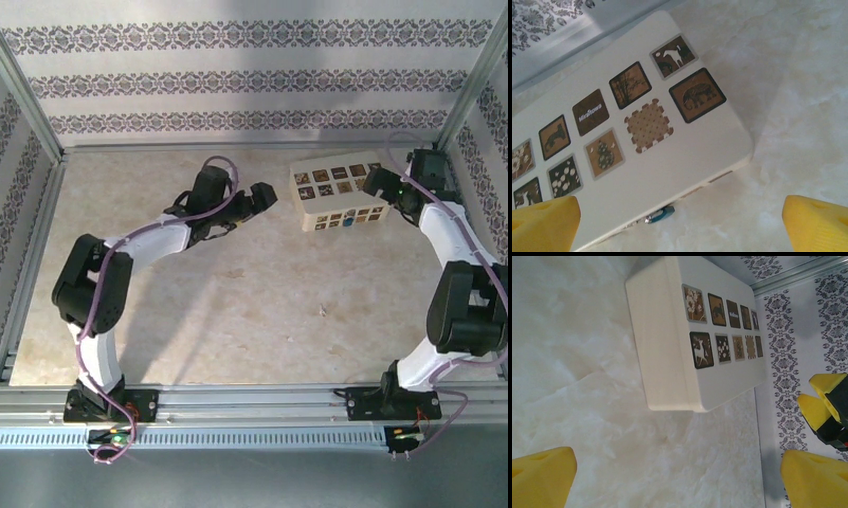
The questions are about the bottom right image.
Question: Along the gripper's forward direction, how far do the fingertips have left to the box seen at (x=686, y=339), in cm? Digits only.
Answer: 14.0

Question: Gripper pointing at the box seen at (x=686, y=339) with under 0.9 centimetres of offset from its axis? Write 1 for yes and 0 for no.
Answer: 0

